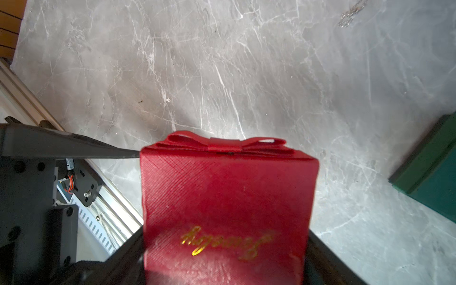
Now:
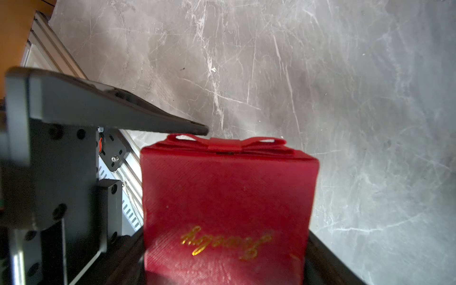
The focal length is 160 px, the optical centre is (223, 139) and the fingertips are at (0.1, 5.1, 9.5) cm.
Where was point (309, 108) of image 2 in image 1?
[254, 128]
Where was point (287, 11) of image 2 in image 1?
[224, 43]
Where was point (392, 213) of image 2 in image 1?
[336, 216]
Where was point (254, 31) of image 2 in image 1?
[198, 62]
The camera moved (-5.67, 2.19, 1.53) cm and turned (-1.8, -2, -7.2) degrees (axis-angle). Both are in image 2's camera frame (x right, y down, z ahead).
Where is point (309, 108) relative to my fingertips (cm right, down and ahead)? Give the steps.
In image 1: (254, 128)
Lens distortion: small
With the camera's turn undone = (254, 128) rotated by (1.8, 2, 7.2) degrees = (261, 127)
Shift in x = 261 - 309 = -48 px
Pixels from centre = 261 - 223 = 38 px
Depth = (focal length * move right - pixels from centre * move ahead) / shift = (160 * (-5.67) - 38 * 1.53) / (-48) = (-907.2 - 58.14) / (-48) = -965.34 / (-48) = 20.1 cm
Right of the camera: about 10.9 cm
Down from the camera: about -3.6 cm
Offset = (right, down, depth) - fingertips = (10.9, -3.6, 20.1) - (0.1, 5.1, 9.5) = (10.8, -8.7, 10.6) cm
Between the fingers? no
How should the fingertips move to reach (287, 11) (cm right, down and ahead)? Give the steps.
In image 1: (224, 43)
Lens distortion: small
With the camera's turn undone = (224, 43) rotated by (1.8, 2, 7.2) degrees = (242, 37)
Shift in x = 242 - 287 = -45 px
Pixels from centre = 242 - 223 = 19 px
Depth = (focal length * move right - pixels from centre * move ahead) / shift = (160 * (-5.67) - 19 * 1.53) / (-45) = (-907.2 - 29.07) / (-45) = -936.27 / (-45) = 20.8 cm
Right of the camera: about 8.4 cm
Down from the camera: about -15.5 cm
Offset = (right, down, depth) - fingertips = (8.4, -15.5, 20.8) - (0.1, 5.1, 9.5) = (8.3, -20.6, 11.3) cm
Between the fingers? no
